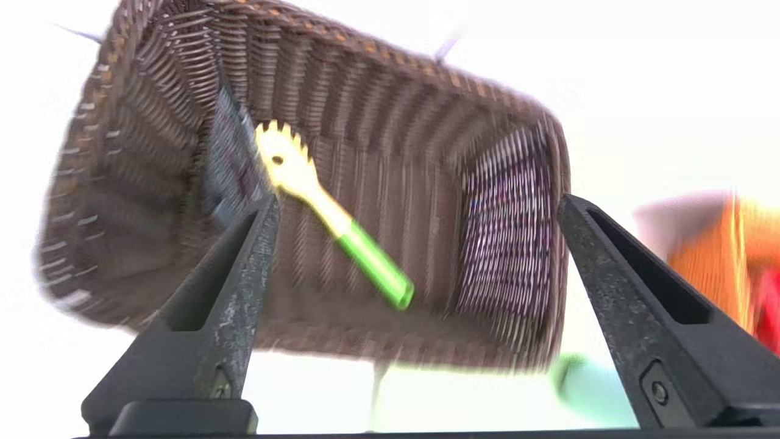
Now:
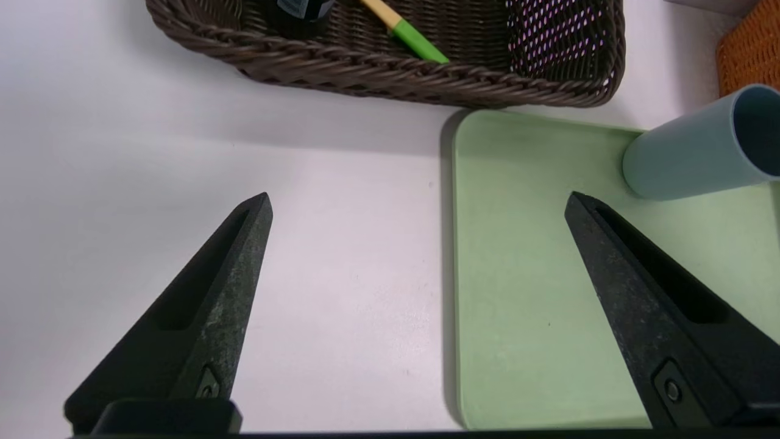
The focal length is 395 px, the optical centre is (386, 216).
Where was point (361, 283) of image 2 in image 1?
out of view
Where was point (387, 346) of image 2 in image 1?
out of view
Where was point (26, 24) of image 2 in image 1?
out of view
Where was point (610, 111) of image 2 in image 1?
hidden
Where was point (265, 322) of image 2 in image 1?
out of view
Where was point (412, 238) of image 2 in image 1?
out of view
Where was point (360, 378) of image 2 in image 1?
out of view
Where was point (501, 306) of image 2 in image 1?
out of view
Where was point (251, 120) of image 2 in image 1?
hidden
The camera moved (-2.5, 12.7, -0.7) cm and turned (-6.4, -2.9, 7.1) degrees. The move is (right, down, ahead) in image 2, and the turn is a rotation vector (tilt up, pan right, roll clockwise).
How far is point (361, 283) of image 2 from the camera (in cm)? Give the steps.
Match in image 1: out of view, so can't triangulate
Depth by eye ≈ 30.2 cm
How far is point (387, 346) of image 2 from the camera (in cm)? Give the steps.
Match in image 1: out of view, so can't triangulate
Depth by eye ≈ 29.8 cm
